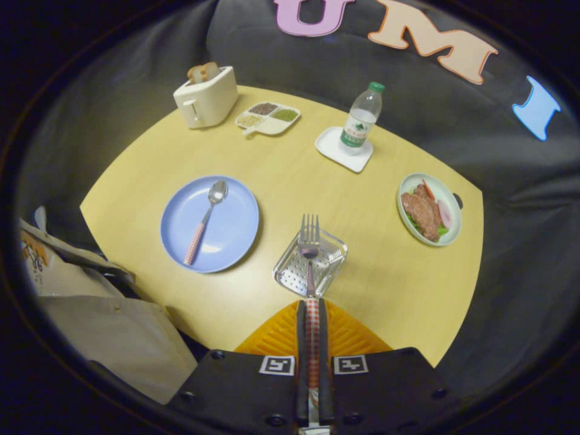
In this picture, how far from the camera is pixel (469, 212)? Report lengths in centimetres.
Around 39.2 cm.

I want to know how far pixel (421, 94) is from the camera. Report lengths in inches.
It's about 14.2 in away.

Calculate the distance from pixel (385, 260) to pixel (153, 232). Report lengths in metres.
About 0.510 m.

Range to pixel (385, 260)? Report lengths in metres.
I'd say 0.350 m.

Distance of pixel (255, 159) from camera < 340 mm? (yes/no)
No

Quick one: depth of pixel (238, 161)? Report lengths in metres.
Estimated at 0.446 m.

